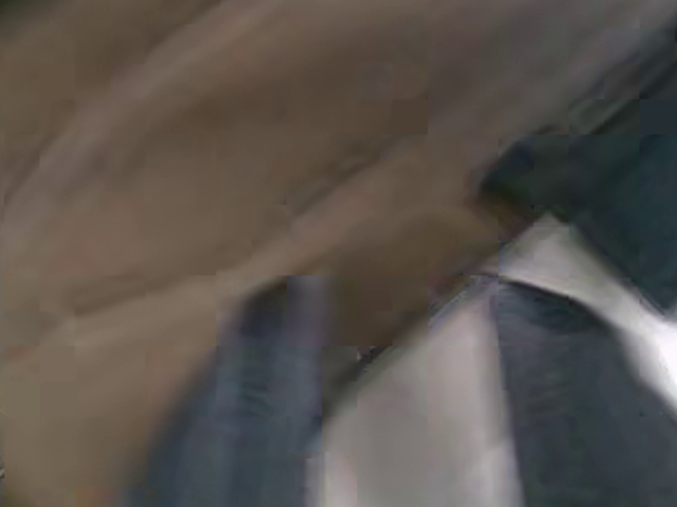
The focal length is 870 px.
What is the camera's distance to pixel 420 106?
0.402 feet

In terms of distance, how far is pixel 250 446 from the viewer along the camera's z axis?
0.069 m

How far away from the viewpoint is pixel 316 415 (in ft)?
0.248

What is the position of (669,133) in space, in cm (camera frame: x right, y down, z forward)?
(4.4, -1.6, 11.9)

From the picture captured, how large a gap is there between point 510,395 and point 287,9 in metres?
0.067

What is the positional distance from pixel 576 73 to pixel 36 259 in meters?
0.079

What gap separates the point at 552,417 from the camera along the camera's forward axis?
7.7 cm

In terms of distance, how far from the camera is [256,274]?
0.108 metres

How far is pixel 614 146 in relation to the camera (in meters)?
0.118

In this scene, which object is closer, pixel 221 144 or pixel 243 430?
pixel 243 430

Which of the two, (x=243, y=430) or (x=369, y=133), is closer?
(x=243, y=430)

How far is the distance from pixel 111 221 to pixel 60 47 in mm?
27

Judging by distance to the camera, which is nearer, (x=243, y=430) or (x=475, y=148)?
(x=243, y=430)

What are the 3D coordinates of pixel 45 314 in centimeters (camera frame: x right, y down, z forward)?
(-3.6, 0.8, 10.6)

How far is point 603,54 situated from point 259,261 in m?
0.060

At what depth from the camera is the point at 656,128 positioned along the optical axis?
0.119 m

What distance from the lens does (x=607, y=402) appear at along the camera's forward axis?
0.077 meters

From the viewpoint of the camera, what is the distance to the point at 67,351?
104mm

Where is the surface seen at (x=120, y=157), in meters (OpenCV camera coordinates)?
(-0.029, -0.013, 0.115)

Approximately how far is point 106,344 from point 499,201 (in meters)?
0.054
